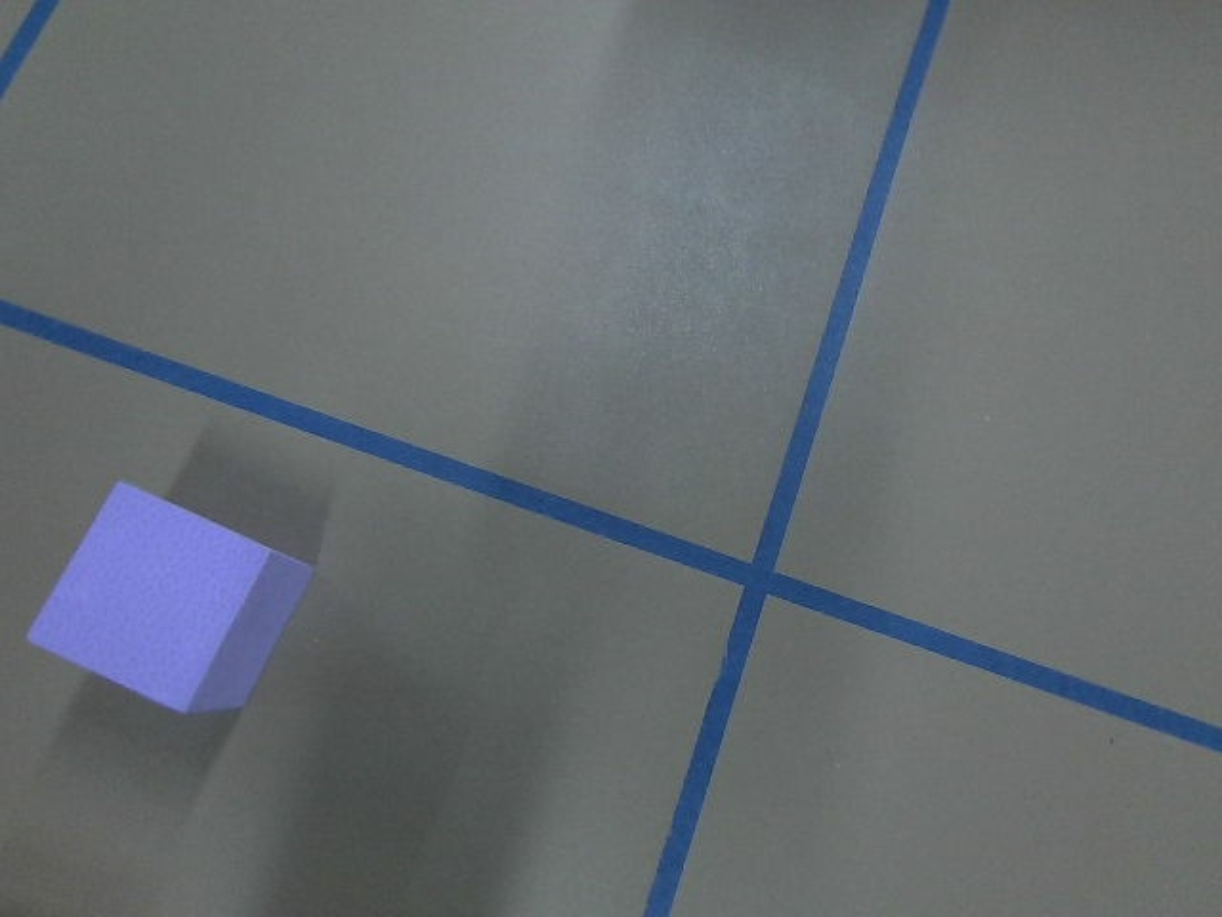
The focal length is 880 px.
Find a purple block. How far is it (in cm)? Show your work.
Pixel: (165, 597)
Edge pixels: (71, 557), (269, 651)
Span in the image = sqrt((269 - 71)^2 + (651 - 557)^2) = 219 px
Actual span ≈ 7.9 cm
Distance from the camera = focal length * actual span / span in the image = 880 * 7.9 / 219 = 31.7 cm
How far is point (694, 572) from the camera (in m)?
0.38
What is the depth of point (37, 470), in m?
0.37
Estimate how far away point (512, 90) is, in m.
0.42
